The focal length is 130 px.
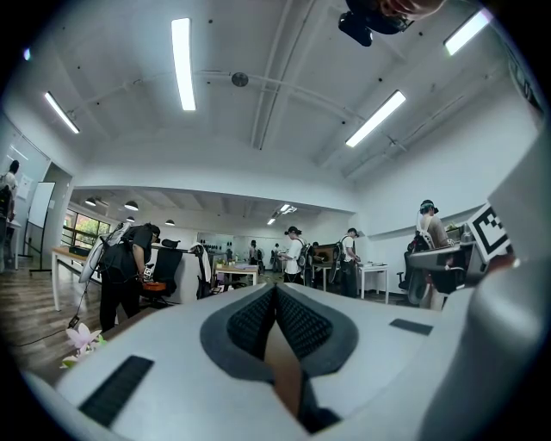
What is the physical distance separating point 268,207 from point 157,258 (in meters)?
4.087

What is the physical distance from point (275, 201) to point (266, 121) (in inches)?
62.77

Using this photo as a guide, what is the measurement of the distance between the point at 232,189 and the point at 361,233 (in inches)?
129.16

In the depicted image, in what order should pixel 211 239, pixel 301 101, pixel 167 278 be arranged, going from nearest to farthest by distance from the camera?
pixel 167 278 < pixel 301 101 < pixel 211 239

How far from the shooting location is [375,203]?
2703mm

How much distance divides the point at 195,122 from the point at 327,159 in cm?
312.7

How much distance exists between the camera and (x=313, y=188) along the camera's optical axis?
2931 millimetres

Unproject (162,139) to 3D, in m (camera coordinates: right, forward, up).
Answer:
(-2.597, 2.183, 1.843)

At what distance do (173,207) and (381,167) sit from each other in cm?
762.5

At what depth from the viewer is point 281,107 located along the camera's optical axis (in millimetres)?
1824

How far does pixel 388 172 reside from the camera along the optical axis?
7.689 ft

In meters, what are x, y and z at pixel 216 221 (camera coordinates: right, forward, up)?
(-2.295, 4.949, -0.113)

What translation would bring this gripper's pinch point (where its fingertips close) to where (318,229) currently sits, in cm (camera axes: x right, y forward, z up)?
(181.5, 508.9, -38.4)

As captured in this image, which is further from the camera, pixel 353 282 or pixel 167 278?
pixel 353 282

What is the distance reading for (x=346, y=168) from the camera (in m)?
3.193

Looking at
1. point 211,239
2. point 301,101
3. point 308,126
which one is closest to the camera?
point 301,101

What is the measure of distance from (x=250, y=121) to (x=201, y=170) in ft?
4.625

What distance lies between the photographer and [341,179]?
3.265 metres

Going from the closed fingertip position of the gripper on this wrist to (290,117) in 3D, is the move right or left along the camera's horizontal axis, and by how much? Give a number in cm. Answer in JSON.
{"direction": "right", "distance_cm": 31.2}

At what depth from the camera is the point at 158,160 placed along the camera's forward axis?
2104mm

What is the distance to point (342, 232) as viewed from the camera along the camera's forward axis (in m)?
3.936

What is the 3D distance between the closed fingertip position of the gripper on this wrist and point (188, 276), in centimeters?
234.3

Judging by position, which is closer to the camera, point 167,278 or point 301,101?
point 167,278

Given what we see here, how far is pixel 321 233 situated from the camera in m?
4.982

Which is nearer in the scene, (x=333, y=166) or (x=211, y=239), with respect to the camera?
(x=333, y=166)

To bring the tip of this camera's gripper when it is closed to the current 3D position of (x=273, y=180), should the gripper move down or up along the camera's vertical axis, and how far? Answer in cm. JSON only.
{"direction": "up", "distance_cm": 87.5}

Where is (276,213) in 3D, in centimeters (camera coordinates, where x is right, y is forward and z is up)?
(11.3, 518.7, 23.3)
